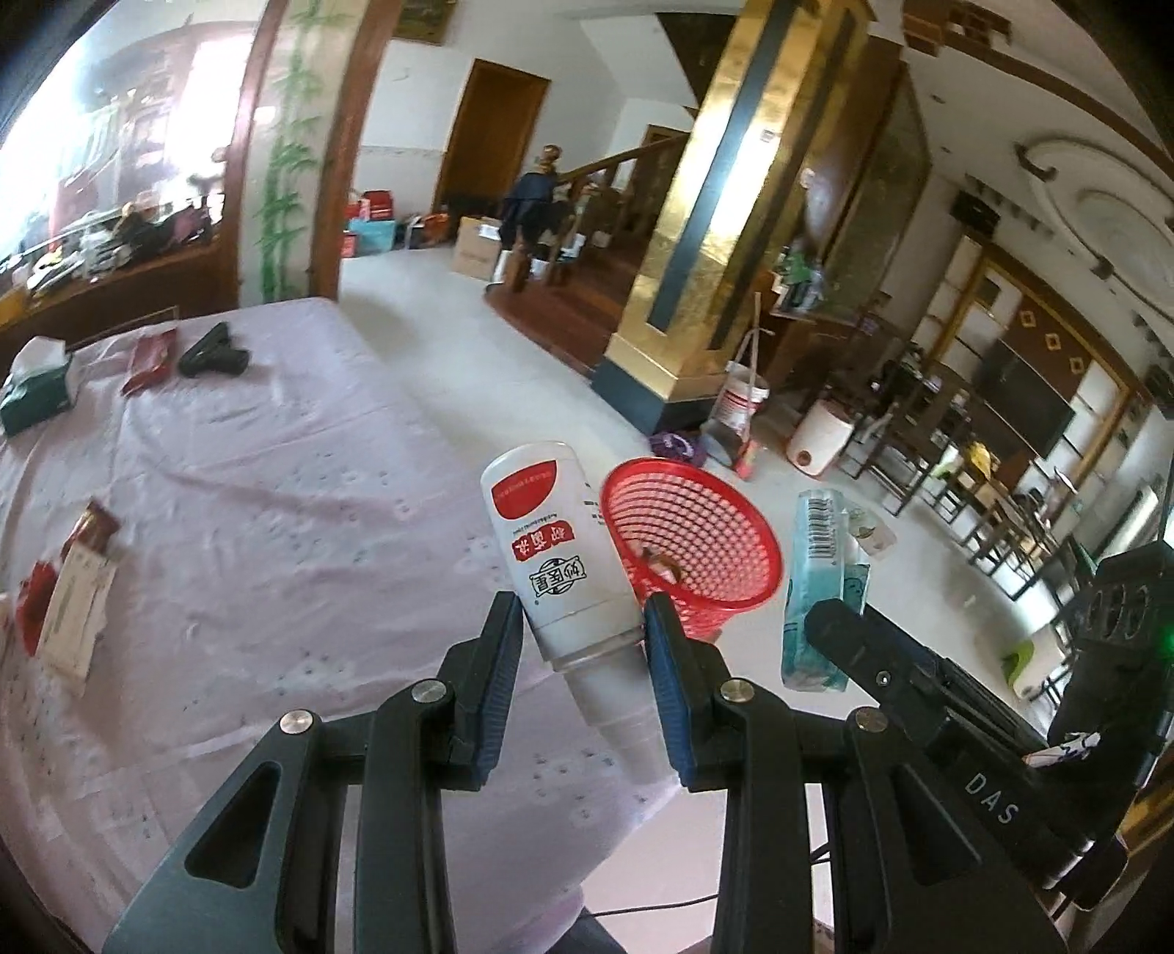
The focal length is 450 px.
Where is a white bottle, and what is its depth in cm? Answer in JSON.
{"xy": [569, 577], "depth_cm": 10.8}
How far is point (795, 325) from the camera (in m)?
2.295
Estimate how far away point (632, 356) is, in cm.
211.2
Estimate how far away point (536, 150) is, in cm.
404.8
